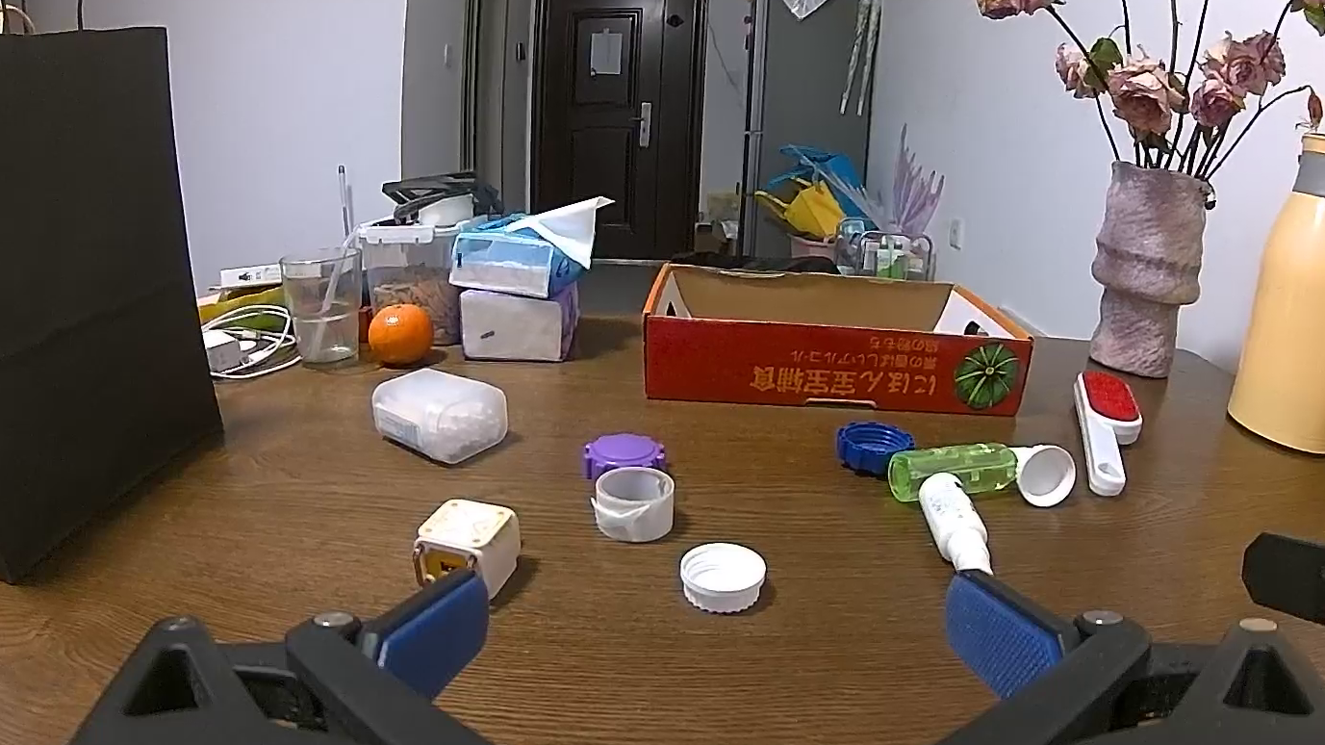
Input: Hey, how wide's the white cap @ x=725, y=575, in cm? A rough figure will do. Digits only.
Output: 4
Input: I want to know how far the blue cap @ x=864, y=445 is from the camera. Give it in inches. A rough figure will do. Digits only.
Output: 20
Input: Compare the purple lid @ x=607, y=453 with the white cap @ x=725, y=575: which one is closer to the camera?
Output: white cap
